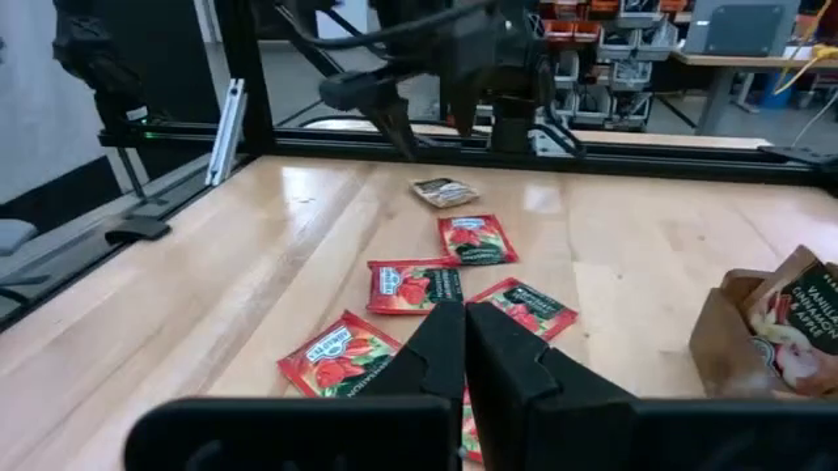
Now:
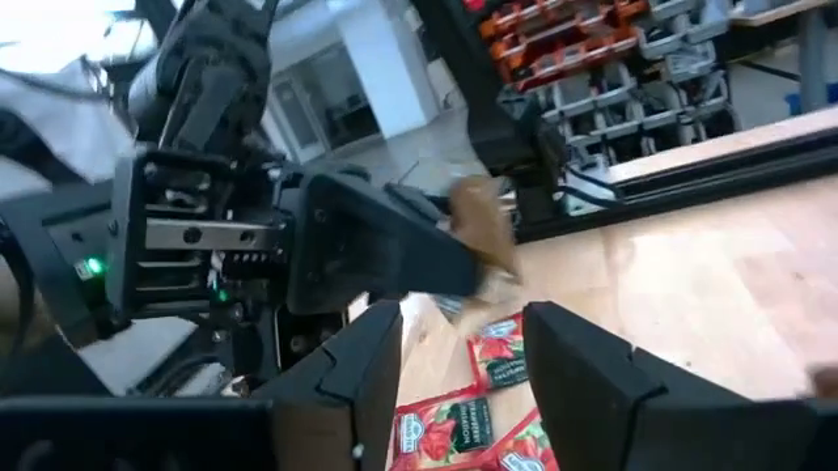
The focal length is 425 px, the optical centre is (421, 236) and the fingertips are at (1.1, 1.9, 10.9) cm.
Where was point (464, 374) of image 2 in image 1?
[435, 249]
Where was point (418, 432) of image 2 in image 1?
[396, 281]
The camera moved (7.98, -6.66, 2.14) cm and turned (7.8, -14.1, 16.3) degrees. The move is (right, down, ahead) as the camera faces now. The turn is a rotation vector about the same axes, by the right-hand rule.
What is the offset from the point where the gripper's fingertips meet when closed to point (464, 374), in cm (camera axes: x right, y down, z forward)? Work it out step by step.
Match in image 1: (435, 249)
Lens distortion: small
Without the rotation = (435, 249) rotated by (-7.8, 14.1, -16.3) degrees = (554, 289)
Parallax in x = 554 − 464 = 90 px
Pixels from centre = 554 − 421 = 133 px
Depth = (focal length × move right − pixels from centre × move ahead) ÷ parallax = (425 × 7.98 − 133 × 2.14) ÷ 90 = (3391.5 − 284.62) ÷ 90 = 3106.88 ÷ 90 = 34.5 cm
Right of the camera = (x − centre x) × depth ÷ focal length = (464 − 421) × 34.5 ÷ 425 = 3.5 cm
Down from the camera = (y − centre y) × depth ÷ focal length = (374 − 236) × 34.5 ÷ 425 = 11.2 cm
Offset = (right, down, depth) − fingertips = (3.5, 11.2, 34.5) − (1.1, 1.9, 10.9) = (2.4, 9.3, 23.6) cm
Is that point where the fingertips would close? no
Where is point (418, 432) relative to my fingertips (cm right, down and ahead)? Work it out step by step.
Match in image 1: (396, 281)
Lens distortion: small
Without the rotation = (396, 281) rotated by (-7.8, 14.1, -16.3) degrees = (524, 332)
Parallax in x = 524 − 418 = 106 px
Pixels from centre = 524 − 421 = 103 px
Depth = (focal length × move right − pixels from centre × move ahead) ÷ parallax = (425 × 7.98 − 103 × 2.14) ÷ 106 = (3391.5 − 220.42) ÷ 106 = 3171.08 ÷ 106 = 29.9 cm
Right of the camera = (x − centre x) × depth ÷ focal length = (418 − 421) × 29.9 ÷ 425 = -0.2 cm
Down from the camera = (y − centre y) × depth ÷ focal length = (432 − 236) × 29.9 ÷ 425 = 13.8 cm
Offset = (right, down, depth) − fingertips = (-0.2, 13.8, 29.9) − (1.1, 1.9, 10.9) = (-1.3, 11.9, 19.0) cm
Is that point where the fingertips would close? no
